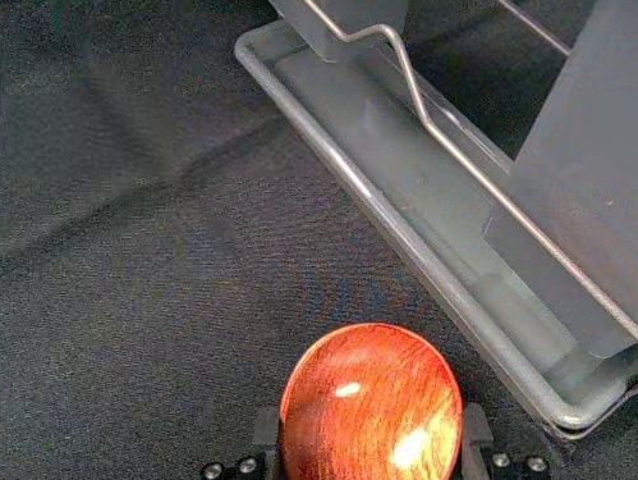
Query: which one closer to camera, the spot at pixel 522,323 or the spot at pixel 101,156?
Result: spot at pixel 522,323
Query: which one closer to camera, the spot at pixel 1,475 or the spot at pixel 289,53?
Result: spot at pixel 1,475
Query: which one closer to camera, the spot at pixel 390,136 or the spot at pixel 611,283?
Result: spot at pixel 611,283
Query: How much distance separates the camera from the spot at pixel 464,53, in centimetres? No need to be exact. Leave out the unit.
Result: 28
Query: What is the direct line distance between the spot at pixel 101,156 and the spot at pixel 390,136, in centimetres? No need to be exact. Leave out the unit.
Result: 14
